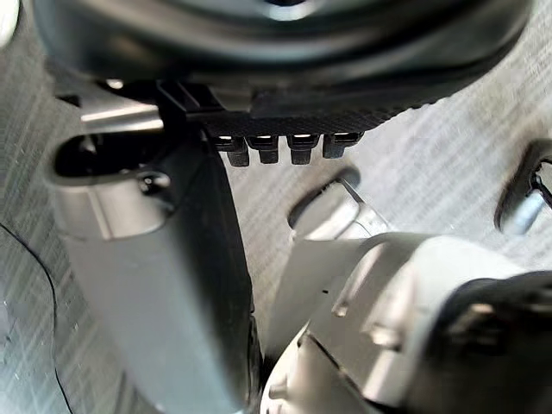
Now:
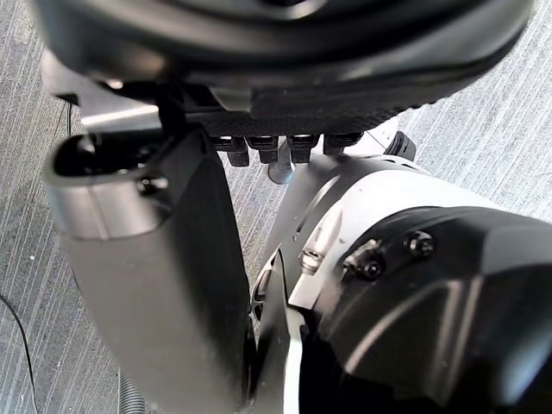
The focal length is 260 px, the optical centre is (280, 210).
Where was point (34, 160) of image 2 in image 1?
hidden
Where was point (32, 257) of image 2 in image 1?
hidden
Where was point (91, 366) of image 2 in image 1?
[102, 336]
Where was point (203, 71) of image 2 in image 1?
on the gripper
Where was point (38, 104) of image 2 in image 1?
hidden
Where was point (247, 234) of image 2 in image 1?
[257, 264]
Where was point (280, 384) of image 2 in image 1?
out of view
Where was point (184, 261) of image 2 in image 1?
on the gripper
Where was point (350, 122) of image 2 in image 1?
on the gripper
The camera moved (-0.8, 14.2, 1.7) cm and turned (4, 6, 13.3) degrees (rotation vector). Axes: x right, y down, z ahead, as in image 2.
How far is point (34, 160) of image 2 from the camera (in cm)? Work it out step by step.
Same point in image 1: hidden, so can't triangulate
Depth by eye: about 59.3 cm
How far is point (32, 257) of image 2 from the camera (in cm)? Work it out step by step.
Same point in image 1: hidden, so can't triangulate
Depth by eye: about 63.0 cm
